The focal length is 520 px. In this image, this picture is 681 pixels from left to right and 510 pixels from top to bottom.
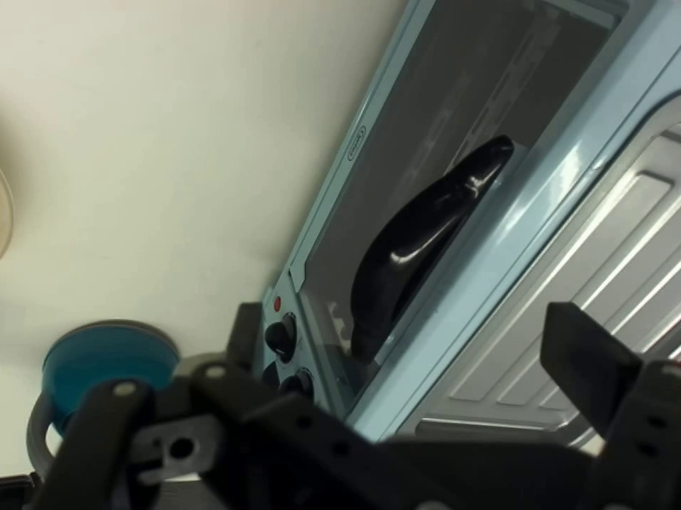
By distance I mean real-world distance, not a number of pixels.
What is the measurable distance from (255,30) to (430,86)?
0.12 m

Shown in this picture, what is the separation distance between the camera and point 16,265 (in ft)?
1.29

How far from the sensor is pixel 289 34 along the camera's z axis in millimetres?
345

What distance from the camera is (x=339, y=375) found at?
1.125 feet

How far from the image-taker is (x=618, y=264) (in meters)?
0.27

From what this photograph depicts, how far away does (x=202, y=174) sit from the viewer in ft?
1.28

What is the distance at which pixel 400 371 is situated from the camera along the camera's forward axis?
0.27 meters

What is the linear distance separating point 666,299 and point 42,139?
396 millimetres

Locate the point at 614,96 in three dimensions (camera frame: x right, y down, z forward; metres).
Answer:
(0.100, -0.058, 0.199)

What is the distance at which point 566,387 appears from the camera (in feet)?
0.50

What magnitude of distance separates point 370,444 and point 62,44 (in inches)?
12.80

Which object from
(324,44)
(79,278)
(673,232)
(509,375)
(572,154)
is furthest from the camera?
(79,278)

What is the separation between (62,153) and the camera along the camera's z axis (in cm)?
35.1

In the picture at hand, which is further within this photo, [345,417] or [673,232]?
[345,417]

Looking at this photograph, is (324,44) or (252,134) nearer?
(324,44)

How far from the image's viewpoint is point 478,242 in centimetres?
23.4

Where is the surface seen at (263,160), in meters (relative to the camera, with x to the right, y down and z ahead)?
(-0.060, -0.073, 0.398)

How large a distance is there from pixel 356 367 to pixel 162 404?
22.1cm

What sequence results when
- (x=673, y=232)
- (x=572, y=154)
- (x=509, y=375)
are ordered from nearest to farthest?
(x=572, y=154) < (x=673, y=232) < (x=509, y=375)

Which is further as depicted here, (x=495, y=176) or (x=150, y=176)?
(x=150, y=176)

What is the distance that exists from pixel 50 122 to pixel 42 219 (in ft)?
0.26

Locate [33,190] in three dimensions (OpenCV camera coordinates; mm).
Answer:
(-222, -47, 361)

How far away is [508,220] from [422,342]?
0.243 feet
